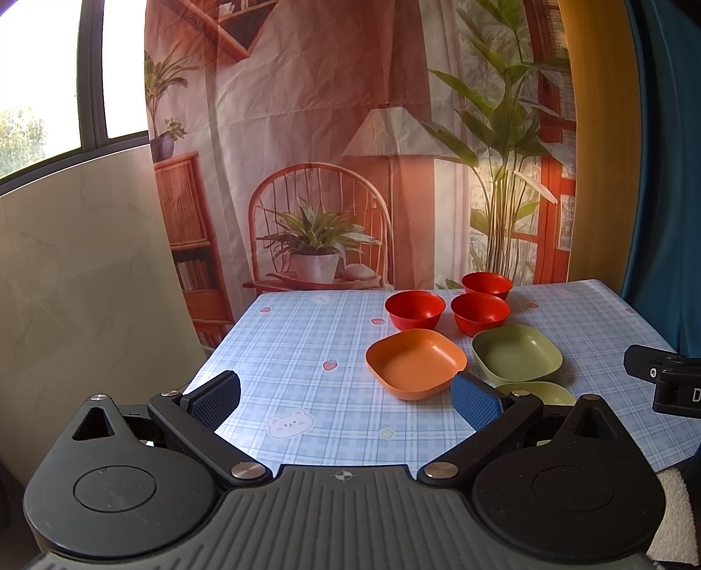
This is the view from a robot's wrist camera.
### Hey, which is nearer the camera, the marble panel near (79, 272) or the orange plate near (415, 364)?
the orange plate

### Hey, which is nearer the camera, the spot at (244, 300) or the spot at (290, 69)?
the spot at (290, 69)

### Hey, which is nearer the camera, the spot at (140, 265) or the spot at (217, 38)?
the spot at (217, 38)

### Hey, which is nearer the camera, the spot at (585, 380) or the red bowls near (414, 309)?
the spot at (585, 380)

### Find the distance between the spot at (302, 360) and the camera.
558 millimetres

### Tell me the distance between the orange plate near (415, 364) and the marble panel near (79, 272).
1034 millimetres

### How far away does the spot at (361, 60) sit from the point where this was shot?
618 millimetres

